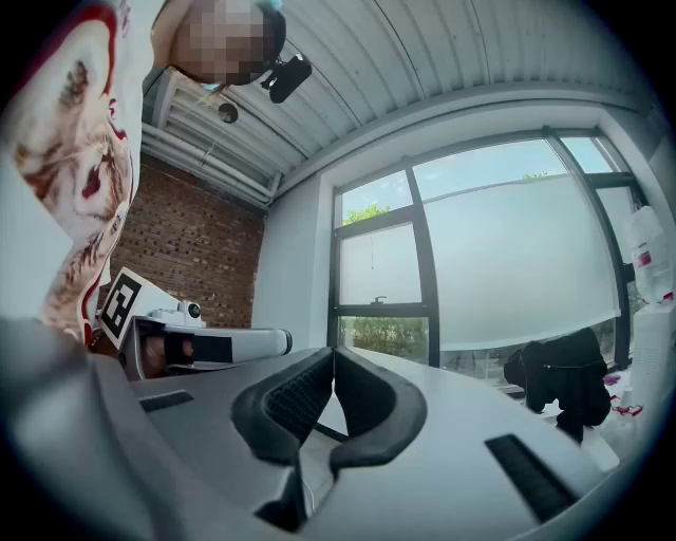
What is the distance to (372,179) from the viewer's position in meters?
1.732

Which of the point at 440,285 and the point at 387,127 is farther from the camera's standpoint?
the point at 387,127

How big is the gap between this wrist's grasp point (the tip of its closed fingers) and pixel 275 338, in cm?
4.1

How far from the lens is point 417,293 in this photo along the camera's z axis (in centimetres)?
116.7

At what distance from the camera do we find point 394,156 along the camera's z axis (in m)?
1.502

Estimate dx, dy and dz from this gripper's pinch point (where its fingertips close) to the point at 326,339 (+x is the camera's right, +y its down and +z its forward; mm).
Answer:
(-80, 644, 1350)

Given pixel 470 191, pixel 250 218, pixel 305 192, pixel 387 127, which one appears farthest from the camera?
pixel 250 218

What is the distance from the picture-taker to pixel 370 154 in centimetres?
151.0

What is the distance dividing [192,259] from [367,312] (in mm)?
1978

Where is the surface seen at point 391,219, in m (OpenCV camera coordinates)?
(0.525, -0.456, 1.435)

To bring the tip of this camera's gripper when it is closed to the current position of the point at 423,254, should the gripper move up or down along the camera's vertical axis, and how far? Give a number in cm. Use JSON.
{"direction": "up", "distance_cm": 15.8}

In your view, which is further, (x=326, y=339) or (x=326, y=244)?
(x=326, y=244)

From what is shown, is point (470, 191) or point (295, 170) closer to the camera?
point (470, 191)

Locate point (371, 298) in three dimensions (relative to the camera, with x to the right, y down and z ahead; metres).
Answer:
(0.315, 0.279, 1.392)

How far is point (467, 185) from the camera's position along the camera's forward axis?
3.666 ft

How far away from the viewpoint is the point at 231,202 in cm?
193.5

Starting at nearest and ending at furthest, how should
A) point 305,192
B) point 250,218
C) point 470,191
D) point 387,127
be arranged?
point 470,191 → point 387,127 → point 305,192 → point 250,218

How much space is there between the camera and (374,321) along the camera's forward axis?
1.383m

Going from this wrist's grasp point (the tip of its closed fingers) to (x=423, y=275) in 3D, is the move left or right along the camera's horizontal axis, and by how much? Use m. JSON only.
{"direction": "right", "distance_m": 0.680}

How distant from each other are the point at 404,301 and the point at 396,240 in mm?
550

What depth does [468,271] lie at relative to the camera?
1003mm

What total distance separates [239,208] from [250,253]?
677 mm

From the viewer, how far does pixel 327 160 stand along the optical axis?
67.19 inches

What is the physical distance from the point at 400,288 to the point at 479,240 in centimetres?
74.8

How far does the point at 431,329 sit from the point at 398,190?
52.97 inches

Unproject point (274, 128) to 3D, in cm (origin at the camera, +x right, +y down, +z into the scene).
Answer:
(-72.6, -163.1, 145.0)

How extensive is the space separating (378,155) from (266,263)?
1.889m
